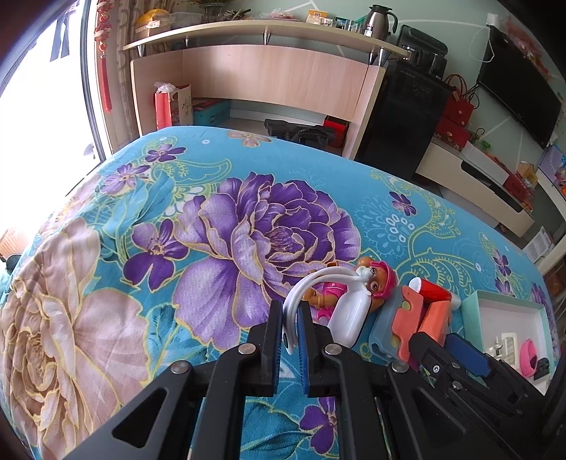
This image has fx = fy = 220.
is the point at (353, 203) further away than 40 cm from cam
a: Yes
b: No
b

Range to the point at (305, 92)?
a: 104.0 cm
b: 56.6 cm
a

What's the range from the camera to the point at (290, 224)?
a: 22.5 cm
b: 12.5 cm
a

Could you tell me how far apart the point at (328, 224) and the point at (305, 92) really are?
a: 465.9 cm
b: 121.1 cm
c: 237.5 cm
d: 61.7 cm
b

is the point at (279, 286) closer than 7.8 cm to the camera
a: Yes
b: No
b

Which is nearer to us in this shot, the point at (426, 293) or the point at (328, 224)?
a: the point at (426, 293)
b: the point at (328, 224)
a

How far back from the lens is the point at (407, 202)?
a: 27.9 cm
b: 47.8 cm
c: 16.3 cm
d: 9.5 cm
a

